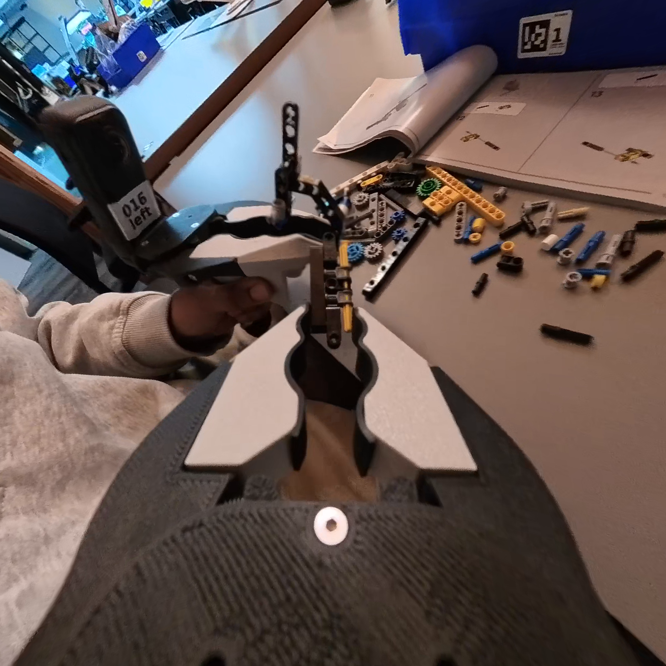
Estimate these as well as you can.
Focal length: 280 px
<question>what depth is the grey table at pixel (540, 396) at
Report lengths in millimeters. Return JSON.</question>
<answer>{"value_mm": 159}</answer>
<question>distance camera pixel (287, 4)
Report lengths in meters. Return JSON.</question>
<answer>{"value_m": 0.691}</answer>
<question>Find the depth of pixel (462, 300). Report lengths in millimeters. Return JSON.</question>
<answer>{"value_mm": 203}</answer>
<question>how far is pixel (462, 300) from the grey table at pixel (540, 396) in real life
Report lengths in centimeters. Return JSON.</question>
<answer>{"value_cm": 7.8}</answer>
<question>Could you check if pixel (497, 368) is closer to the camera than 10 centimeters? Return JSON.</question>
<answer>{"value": false}</answer>
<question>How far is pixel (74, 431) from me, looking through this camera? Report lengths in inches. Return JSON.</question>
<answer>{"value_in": 7.0}</answer>
